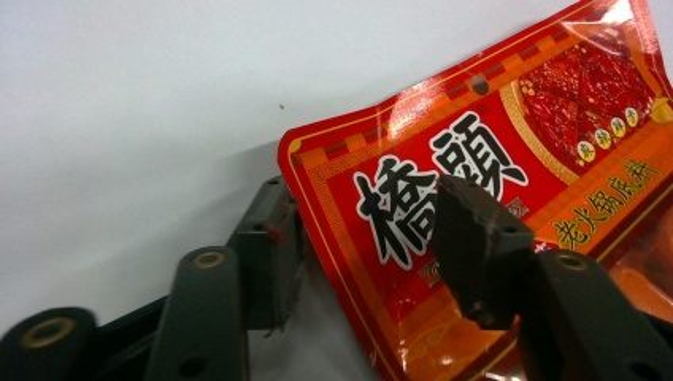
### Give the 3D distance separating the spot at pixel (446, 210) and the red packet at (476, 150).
About 6 cm.

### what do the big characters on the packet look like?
they're bold black brush-style chinese characters with white outlines.

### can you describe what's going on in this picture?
a dark gripper with two jaws is reaching in from the bottom, with one jaw over a shiny red and orange food packet and the other beside its left edge. the packet has chinese writing and a picture of red, spicy-looking food on it. it's all on a plain, pale surface.

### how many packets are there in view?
just one

